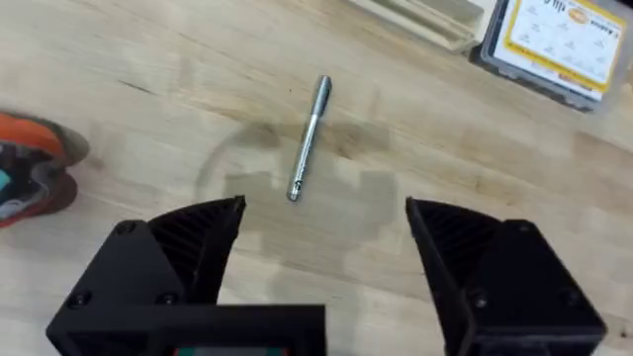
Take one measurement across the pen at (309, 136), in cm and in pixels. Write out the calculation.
Real size ≈ 14.1 cm
Edges: (292, 201), (326, 76)
Apparent size = √((326 - 292)² + (201 - 76)²) = 130 px
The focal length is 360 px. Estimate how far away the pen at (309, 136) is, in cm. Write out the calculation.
Depth = focal length · real size / apparent size = 360 · 14.1 / 130 = 39.0 cm
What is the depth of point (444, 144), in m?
0.44
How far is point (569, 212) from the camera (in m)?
0.49
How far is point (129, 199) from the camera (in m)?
0.37
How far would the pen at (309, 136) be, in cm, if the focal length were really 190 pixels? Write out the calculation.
Depth = focal length · real size / apparent size = 190 · 14.1 / 130 = 20.6 cm
